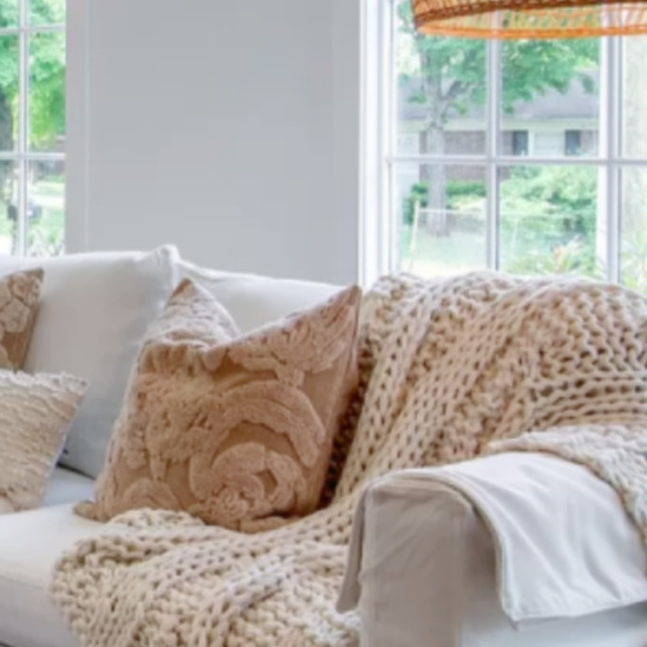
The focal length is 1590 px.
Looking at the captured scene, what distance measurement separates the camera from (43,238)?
5.19 m

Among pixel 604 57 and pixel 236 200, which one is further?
pixel 236 200

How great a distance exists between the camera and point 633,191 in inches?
145

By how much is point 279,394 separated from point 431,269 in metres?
1.44

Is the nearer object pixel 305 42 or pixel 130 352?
pixel 130 352

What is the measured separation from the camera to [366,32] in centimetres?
406

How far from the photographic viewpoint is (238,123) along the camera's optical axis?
440 cm

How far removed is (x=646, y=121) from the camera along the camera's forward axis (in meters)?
3.66

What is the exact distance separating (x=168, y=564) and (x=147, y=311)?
0.90 metres

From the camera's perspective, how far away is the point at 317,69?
417cm

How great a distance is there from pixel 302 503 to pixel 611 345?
1.87 ft

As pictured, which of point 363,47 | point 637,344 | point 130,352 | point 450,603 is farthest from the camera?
point 363,47

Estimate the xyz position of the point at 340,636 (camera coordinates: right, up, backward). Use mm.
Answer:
(21, -418, -2180)

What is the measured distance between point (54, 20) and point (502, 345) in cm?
294

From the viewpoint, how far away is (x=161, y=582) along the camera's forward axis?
2386mm

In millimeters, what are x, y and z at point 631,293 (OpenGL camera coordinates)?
(491, 51, -2609)

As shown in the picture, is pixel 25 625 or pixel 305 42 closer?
pixel 25 625

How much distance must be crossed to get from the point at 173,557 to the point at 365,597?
449mm

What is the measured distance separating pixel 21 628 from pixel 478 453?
0.78 m

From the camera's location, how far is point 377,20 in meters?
4.09

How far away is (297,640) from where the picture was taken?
7.18 feet

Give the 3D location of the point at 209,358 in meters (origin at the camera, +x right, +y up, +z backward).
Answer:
(-0.20, -0.06, -2.77)

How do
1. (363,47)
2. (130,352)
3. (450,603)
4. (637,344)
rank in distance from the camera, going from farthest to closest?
(363,47), (130,352), (637,344), (450,603)
